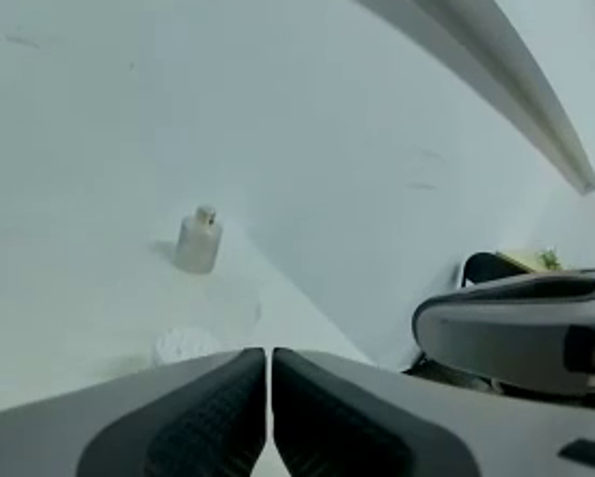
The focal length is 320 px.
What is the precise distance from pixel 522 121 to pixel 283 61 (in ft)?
4.29

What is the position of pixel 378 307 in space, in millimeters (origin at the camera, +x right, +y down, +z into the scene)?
(286, 247, 1161)

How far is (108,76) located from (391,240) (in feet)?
2.92

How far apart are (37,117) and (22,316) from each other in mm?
306

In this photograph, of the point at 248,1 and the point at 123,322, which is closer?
the point at 123,322

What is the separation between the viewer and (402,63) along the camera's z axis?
2.465 ft

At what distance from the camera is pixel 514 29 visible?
725 millimetres

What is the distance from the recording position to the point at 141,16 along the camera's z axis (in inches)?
15.87

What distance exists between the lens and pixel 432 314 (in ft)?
0.46

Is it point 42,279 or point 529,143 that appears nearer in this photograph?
point 42,279

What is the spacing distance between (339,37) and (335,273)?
615mm

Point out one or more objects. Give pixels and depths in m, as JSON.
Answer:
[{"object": "container", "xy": [186, 342], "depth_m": 0.258}]

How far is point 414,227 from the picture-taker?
108.0 cm

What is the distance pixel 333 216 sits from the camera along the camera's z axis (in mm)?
833

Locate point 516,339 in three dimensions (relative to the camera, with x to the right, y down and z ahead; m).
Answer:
(0.082, 0.040, 0.112)

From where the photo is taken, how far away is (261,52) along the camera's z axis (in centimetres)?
54.3

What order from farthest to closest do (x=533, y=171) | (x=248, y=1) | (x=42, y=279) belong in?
(x=533, y=171) > (x=248, y=1) > (x=42, y=279)

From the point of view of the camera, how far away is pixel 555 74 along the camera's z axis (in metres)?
1.00
